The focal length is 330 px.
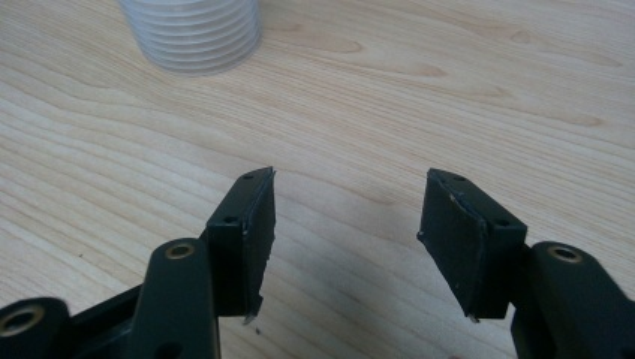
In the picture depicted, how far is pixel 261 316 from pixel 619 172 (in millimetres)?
175

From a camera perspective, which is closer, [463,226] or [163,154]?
[463,226]

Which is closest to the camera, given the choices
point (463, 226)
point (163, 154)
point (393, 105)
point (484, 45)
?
point (463, 226)

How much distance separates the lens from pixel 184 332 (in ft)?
0.16

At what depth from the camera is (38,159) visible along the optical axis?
0.14m

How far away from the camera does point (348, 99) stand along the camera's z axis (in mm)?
172

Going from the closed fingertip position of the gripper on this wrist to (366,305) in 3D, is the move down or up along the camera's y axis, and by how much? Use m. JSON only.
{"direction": "down", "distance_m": 0.039}

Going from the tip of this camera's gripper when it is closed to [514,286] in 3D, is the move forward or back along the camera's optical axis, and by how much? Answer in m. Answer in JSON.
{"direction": "back", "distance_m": 0.041}

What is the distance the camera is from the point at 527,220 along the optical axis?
0.14m

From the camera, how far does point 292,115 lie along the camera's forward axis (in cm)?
16.5

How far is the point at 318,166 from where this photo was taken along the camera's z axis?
0.15 meters

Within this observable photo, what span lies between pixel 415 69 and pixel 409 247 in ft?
0.36

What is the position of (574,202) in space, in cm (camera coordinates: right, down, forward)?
(11.4, 1.1, 14.3)

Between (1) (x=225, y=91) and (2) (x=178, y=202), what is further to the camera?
(1) (x=225, y=91)

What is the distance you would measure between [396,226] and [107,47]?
0.624 feet

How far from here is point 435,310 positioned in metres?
0.12

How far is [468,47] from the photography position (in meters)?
0.20

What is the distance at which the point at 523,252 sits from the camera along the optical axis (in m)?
0.07

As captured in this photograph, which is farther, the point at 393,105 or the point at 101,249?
the point at 393,105

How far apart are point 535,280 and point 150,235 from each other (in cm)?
12.6

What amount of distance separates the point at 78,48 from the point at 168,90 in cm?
6.8

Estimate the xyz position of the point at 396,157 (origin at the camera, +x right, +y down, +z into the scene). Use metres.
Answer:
(0.037, -0.010, 0.153)

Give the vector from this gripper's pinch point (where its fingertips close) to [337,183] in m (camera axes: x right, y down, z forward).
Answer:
(0.000, -0.005, 0.032)

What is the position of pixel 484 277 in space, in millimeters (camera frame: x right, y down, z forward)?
(37, 22, 72)

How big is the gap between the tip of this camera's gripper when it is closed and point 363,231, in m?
0.03

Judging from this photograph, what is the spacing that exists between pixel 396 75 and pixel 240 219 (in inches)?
5.70

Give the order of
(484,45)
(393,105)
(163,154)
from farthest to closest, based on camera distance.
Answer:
(484,45) > (393,105) > (163,154)
